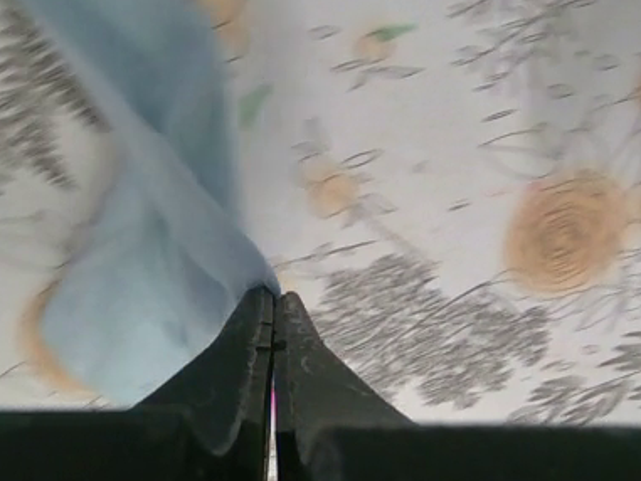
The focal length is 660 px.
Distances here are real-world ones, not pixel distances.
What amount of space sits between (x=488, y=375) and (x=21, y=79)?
171 millimetres

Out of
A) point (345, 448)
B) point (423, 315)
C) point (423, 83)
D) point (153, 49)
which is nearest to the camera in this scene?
point (345, 448)

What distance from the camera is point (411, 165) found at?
188 millimetres

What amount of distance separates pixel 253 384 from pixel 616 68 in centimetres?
15.4

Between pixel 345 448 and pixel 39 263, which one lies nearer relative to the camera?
pixel 345 448

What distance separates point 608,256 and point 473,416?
0.230ft

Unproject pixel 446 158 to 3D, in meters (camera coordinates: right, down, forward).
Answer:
(0.036, -0.024, 0.190)

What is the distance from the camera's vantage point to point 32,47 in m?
0.152

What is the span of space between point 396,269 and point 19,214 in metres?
0.108

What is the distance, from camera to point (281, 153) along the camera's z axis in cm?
17.8

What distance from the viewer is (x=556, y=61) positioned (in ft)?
0.610

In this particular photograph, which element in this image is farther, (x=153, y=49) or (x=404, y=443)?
(x=153, y=49)

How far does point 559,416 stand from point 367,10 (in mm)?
160

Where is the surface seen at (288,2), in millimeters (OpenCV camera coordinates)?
(-8, -60, 162)

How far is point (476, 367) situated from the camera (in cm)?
22.4

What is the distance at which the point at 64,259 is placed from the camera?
0.175 metres

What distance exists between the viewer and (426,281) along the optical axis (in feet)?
0.674

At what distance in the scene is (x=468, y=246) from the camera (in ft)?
0.668

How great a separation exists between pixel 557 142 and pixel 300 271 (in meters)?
0.085

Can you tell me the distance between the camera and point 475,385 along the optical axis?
0.227 meters

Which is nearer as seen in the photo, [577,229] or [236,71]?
[236,71]

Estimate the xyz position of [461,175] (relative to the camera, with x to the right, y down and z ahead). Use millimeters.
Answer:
(41, -19, 194)

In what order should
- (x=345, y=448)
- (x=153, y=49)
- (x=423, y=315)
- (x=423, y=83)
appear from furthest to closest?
(x=423, y=315) → (x=423, y=83) → (x=153, y=49) → (x=345, y=448)
